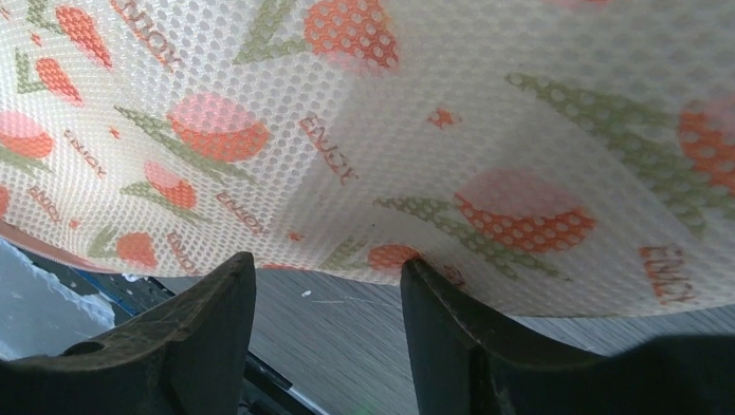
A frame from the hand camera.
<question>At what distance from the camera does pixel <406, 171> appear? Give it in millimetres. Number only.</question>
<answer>120</answer>
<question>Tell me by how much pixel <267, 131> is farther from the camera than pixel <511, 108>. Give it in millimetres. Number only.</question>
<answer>30</answer>
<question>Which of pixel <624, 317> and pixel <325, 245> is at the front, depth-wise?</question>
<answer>pixel <624, 317></answer>
